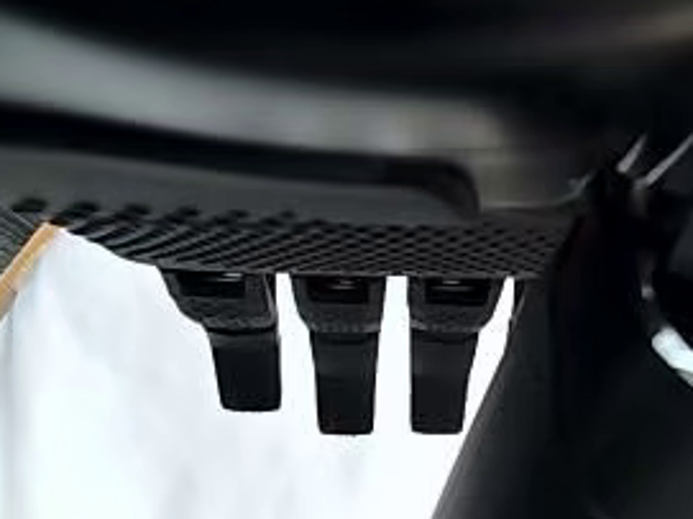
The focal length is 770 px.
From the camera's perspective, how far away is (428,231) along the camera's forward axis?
3.42 inches

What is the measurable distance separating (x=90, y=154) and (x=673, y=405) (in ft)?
0.158

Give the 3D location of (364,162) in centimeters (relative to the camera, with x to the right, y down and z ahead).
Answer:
(0.2, -0.7, 6.3)

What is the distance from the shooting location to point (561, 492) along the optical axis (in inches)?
2.34

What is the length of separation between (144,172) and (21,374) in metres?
0.412

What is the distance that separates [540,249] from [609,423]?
0.040 m

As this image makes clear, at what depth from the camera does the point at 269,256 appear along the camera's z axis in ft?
0.306

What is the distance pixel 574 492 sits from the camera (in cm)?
5.9

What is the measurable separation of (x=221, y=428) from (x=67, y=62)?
14.31 inches

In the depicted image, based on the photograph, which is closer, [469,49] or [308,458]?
[469,49]

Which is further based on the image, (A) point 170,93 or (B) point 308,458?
(B) point 308,458

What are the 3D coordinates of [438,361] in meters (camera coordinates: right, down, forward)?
(0.021, 0.023, 0.172)

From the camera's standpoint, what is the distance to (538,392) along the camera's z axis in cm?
6.3

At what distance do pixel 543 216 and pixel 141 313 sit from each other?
370mm

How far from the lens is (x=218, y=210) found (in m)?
0.075

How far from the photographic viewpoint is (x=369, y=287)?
5.86 inches

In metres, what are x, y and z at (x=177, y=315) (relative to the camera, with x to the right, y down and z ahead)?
(-0.089, 0.031, 0.425)

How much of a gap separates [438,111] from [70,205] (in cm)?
3.5

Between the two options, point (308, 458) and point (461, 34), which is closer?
point (461, 34)

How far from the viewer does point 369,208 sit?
0.070 meters

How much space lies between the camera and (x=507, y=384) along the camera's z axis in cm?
6.8
